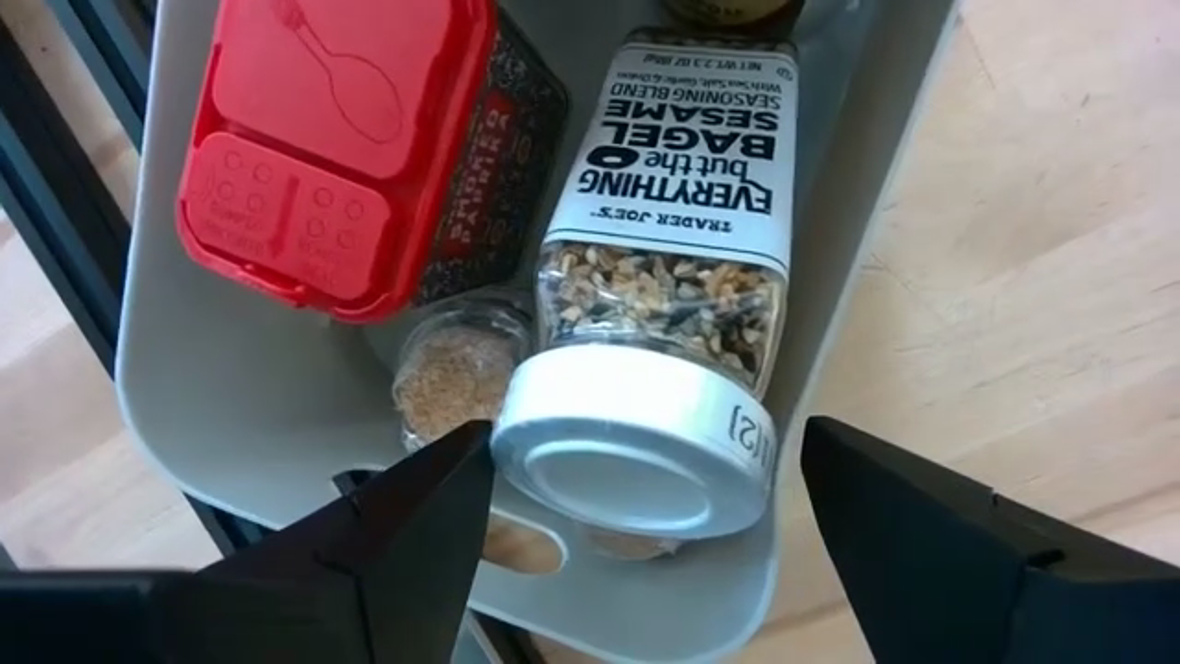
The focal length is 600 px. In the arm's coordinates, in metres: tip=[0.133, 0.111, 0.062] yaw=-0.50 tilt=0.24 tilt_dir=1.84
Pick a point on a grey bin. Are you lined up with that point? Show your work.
Grey bin: pixel (251, 380)
Going straight down, the gripper lands at: (650, 441)
Gap right in the image: about -0.099 m
Gap up in the image: about 0.003 m
Image right, in the arm's axes = (cos(yaw), sin(yaw)) = (cos(-0.50), sin(-0.50)) = (0.878, -0.479)
Image up, in the arm's axes = (-sin(yaw), cos(yaw)) = (0.479, 0.878)
Move = gap right * image right + gap up * image up = -0.099 * (0.878, -0.479) + 0.003 * (0.479, 0.878) = (-0.085, 0.050) m
Goal = tip + move = (0.133, 0.111) + (-0.085, 0.050) = (0.048, 0.161) m
Distance to move = sqrt((-0.085)^2 + 0.050^2) = 0.099 m
Lined up (within 0.02 m)? 0.099 >= 0.02, so no
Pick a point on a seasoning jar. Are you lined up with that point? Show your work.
Seasoning jar: pixel (637, 441)
Going straight down, the gripper lands at: (650, 441)
Gap right in the image: about 0.000 m
Gap up in the image: about 0.009 m
Image right, in the arm's axes = (cos(yaw), sin(yaw)) = (cos(-0.50), sin(-0.50)) = (0.878, -0.479)
Image up, in the arm's axes = (-sin(yaw), cos(yaw)) = (0.479, 0.878)
Move = gap right * image right + gap up * image up = 0.000 * (0.878, -0.479) + 0.009 * (0.479, 0.878) = (0.004, 0.008) m
Goal = tip + move = (0.133, 0.111) + (0.004, 0.008) = (0.137, 0.119) m
Distance to move = sqrt(0.004^2 + 0.008^2) = 0.009 m
Lined up (within 0.02 m)? 0.009 < 0.02, so yes
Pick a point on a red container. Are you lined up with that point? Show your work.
Red container: pixel (382, 109)
Going straight down, the gripper lands at: (650, 441)
Gap right in the image: about -0.046 m
Gap up in the image: about 0.059 m
Image right, in the arm's axes = (cos(yaw), sin(yaw)) = (cos(-0.50), sin(-0.50)) = (0.878, -0.479)
Image up, in the arm's axes = (-sin(yaw), cos(yaw)) = (0.479, 0.878)
Move = gap right * image right + gap up * image up = -0.046 * (0.878, -0.479) + 0.059 * (0.479, 0.878) = (-0.012, 0.074) m
Goal = tip + move = (0.133, 0.111) + (-0.012, 0.074) = (0.121, 0.185) m
Distance to move = sqrt((-0.012)^2 + 0.074^2) = 0.075 m
Lined up (within 0.02 m)? 0.075 >= 0.02, so no
